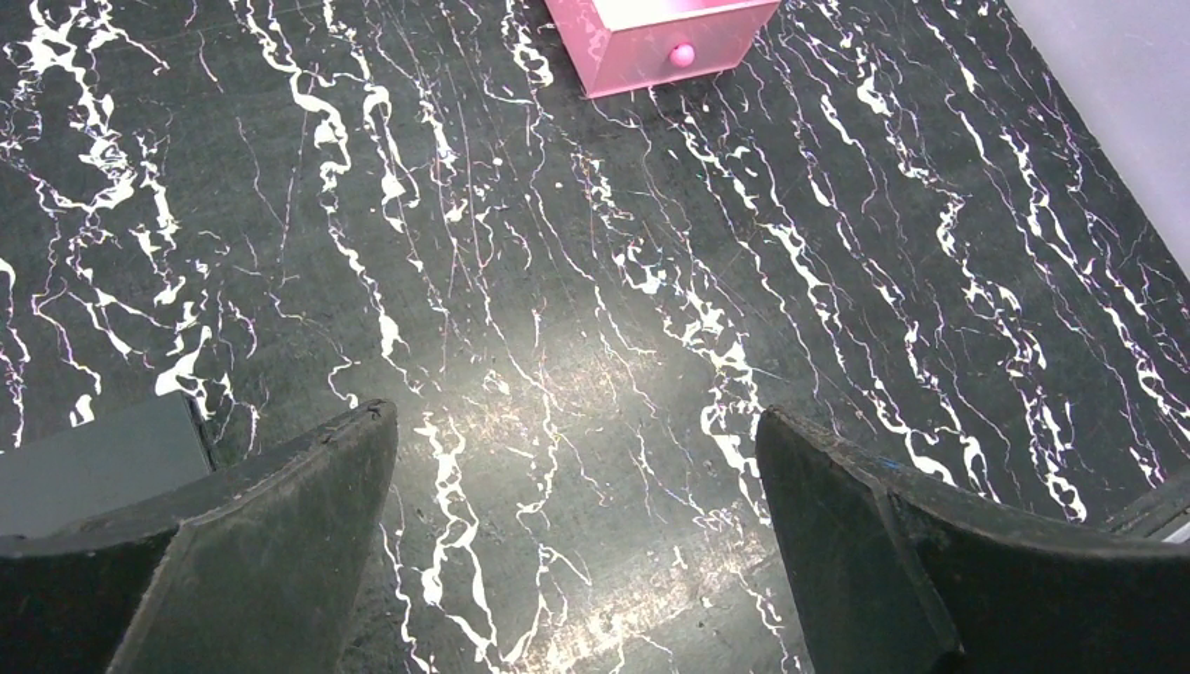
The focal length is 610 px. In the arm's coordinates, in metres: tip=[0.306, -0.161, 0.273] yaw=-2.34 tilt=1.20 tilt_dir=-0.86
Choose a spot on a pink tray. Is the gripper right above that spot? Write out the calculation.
Pink tray: pixel (642, 42)
Where the gripper would land: (487, 490)
Error right in the picture ~ 0.092 m
Error up in the picture ~ 0.320 m
Picture right, in the arm's axes = (cos(yaw), sin(yaw)) = (cos(-2.34), sin(-2.34)) = (-0.696, -0.718)
Picture up, in the arm's axes = (-sin(yaw), cos(yaw)) = (0.718, -0.696)
Move = error right * picture right + error up * picture up = 0.092 * (-0.696, -0.718) + 0.320 * (0.718, -0.696) = (0.166, -0.289) m
Target = tip + move = (0.306, -0.161) + (0.166, -0.289) = (0.472, -0.450) m
Distance to move = sqrt(0.166**2 + (-0.289)**2) = 0.333 m
Lined up (within 0.02 m)? 0.333 >= 0.02, so no
